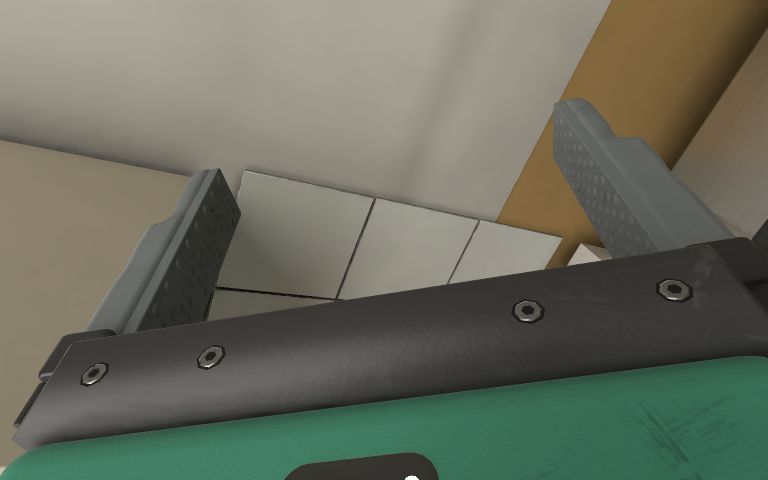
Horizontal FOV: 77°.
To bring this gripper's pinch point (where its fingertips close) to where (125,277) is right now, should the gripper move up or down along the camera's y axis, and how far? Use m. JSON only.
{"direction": "down", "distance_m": 0.036}

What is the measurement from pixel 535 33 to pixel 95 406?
54.0 cm

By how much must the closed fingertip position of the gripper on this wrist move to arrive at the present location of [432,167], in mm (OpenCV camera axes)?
(56, -58, 396)

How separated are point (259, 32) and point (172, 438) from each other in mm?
426

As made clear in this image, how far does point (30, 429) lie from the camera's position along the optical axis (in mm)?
74

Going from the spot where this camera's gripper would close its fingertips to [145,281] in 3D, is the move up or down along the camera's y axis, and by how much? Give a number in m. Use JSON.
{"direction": "down", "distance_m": 0.037}

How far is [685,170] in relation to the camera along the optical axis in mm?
622

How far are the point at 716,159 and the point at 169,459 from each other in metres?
0.695

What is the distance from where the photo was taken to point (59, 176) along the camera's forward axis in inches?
15.24

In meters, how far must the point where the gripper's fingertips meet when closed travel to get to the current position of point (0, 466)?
0.197

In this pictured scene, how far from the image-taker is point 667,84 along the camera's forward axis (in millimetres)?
599

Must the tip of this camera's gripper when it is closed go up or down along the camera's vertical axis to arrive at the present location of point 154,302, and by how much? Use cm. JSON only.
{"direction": "down", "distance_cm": 4.1}

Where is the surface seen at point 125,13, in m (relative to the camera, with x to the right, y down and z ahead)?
(-0.210, -0.184, 0.390)

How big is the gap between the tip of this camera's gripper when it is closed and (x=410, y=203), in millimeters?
415

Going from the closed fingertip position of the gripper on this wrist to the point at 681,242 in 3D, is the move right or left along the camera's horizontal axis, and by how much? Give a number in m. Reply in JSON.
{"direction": "right", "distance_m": 0.057}

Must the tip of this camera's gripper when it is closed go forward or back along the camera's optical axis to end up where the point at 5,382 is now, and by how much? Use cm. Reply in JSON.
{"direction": "forward", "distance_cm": 6.1}

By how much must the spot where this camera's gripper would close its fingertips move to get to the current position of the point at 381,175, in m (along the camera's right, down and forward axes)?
(-0.003, -0.047, 0.381)

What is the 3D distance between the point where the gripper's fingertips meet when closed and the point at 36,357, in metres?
0.210

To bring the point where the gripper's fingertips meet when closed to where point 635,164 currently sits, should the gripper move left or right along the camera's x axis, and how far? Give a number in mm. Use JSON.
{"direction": "right", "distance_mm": 60}

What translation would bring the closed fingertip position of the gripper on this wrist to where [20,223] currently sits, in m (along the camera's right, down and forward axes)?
(-0.244, 0.015, 0.159)
